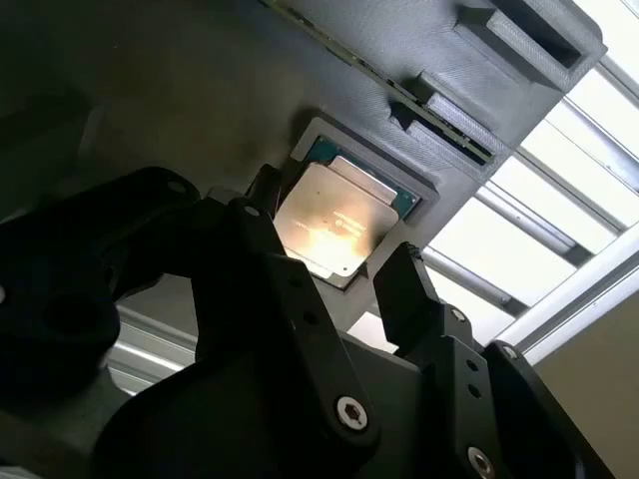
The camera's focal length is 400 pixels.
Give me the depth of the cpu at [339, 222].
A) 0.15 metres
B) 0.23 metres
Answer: A
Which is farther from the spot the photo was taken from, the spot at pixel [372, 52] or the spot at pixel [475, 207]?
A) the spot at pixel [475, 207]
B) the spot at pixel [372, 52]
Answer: A
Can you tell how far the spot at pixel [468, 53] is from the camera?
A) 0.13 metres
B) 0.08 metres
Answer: A
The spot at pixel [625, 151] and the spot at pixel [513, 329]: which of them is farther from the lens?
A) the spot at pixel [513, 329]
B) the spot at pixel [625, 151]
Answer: A
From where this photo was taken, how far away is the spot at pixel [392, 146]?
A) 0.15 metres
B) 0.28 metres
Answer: A
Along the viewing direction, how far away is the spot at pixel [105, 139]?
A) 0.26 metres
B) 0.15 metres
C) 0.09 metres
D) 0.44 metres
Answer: B
